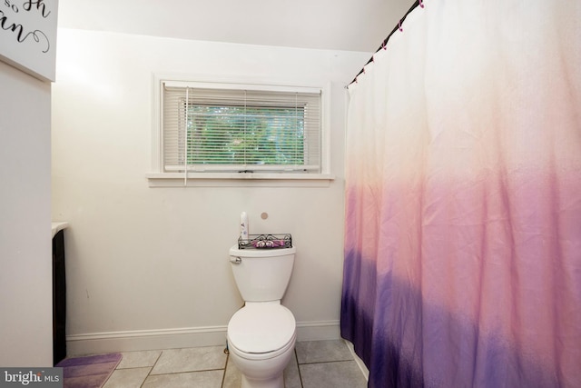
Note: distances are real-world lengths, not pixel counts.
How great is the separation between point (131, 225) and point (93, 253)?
0.30 m

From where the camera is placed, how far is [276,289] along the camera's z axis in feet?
4.26

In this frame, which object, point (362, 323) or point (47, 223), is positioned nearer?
point (47, 223)

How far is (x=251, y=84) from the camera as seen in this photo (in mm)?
1458

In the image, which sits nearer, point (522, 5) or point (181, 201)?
point (522, 5)

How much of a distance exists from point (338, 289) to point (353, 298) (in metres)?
0.21

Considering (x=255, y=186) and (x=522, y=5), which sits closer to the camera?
(x=522, y=5)

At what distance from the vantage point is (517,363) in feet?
1.64

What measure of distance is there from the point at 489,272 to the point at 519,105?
0.41m

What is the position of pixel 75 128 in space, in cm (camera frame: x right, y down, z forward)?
(-139, -42, 134)

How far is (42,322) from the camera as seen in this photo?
731 millimetres

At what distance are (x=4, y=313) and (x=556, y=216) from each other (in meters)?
1.47

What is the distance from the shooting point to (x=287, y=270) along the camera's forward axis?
4.39 ft

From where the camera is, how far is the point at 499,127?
0.52m

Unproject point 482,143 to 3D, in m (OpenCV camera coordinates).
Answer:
(0.52, -0.14, 0.56)

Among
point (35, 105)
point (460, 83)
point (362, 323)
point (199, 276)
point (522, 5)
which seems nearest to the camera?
point (522, 5)

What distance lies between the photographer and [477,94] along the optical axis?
0.57 m

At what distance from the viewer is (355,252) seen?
1.33m

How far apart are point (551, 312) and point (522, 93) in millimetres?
483

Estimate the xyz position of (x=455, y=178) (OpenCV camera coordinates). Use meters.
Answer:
(0.49, -0.05, 0.62)

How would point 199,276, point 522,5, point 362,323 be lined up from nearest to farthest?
point 522,5
point 362,323
point 199,276

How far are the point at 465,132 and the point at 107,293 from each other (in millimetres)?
2074

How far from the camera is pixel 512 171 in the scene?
0.49m
